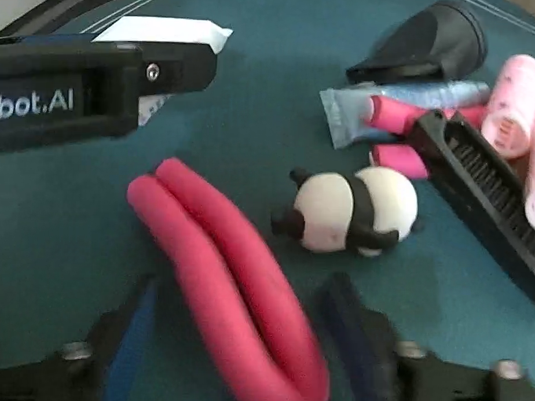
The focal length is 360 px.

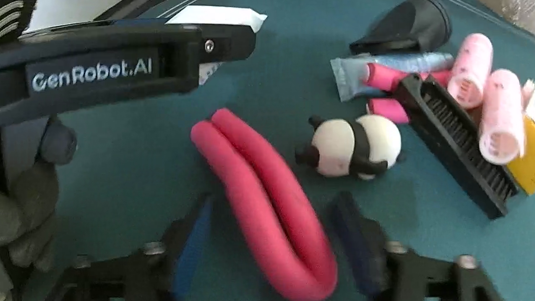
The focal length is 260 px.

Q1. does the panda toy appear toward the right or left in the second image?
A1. right

